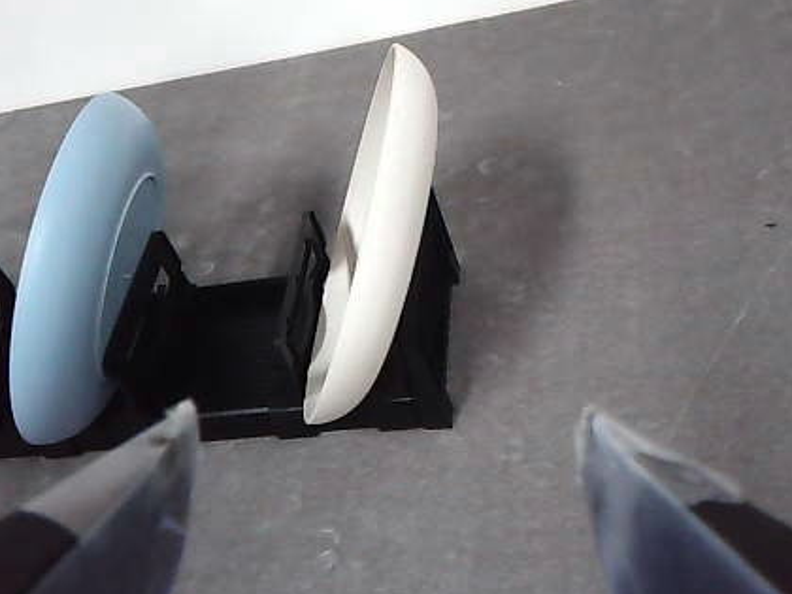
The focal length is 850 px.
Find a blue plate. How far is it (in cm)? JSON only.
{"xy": [85, 263], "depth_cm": 40.5}
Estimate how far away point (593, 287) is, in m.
0.502
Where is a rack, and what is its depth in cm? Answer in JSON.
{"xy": [172, 355], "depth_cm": 54.4}
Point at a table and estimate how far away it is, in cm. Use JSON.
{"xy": [719, 197], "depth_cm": 52.1}
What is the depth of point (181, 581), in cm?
44.6
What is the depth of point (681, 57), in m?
0.620
